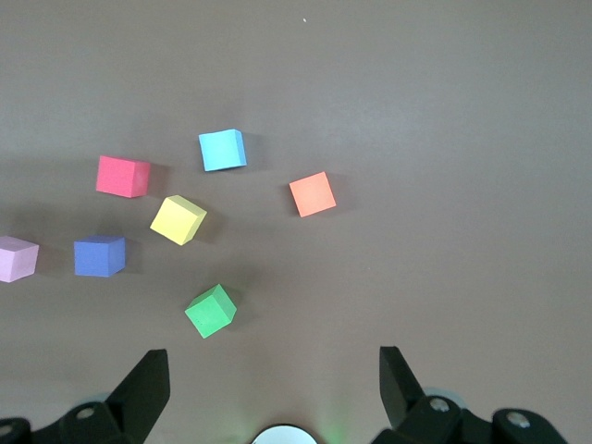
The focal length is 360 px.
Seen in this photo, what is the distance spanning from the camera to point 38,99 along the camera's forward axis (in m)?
0.633

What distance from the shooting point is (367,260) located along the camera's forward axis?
2.200 ft

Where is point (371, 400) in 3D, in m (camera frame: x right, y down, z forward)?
(0.148, 0.358, 0.718)

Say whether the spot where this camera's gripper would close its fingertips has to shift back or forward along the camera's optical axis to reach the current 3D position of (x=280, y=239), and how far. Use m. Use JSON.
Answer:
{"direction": "forward", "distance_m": 0.504}

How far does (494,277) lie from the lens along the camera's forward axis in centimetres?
67.2

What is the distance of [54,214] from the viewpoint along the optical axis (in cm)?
66.4

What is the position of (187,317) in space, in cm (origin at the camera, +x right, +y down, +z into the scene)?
(-21.6, 18.4, 69.6)

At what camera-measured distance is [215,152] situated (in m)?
0.585

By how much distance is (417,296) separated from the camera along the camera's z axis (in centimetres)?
68.0

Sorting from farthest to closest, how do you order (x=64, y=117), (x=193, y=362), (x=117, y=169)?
(x=193, y=362)
(x=64, y=117)
(x=117, y=169)

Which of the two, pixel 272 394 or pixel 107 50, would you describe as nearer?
pixel 107 50

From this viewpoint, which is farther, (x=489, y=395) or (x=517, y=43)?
(x=489, y=395)

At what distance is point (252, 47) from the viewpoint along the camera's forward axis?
61.3cm

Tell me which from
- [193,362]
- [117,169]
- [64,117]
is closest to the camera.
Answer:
[117,169]

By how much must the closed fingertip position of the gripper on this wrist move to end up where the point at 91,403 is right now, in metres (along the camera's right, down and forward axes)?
(-0.052, -0.005, -0.057)

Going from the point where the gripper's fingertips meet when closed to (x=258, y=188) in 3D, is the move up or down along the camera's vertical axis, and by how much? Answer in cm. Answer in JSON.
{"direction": "up", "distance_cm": 12.4}

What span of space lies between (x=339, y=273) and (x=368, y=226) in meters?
0.104

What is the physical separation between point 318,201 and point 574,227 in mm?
481

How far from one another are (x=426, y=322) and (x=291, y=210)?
1.111ft

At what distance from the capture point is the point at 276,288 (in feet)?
2.241

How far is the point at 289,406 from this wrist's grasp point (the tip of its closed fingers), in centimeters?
64.0

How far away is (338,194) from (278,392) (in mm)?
414

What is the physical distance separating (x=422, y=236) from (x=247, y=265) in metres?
0.330

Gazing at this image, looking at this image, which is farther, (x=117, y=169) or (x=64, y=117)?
(x=64, y=117)

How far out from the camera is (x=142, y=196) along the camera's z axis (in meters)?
0.658

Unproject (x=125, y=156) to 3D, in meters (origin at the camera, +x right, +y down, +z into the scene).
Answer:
(-0.314, -0.121, 0.647)

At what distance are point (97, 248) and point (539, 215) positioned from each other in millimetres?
790
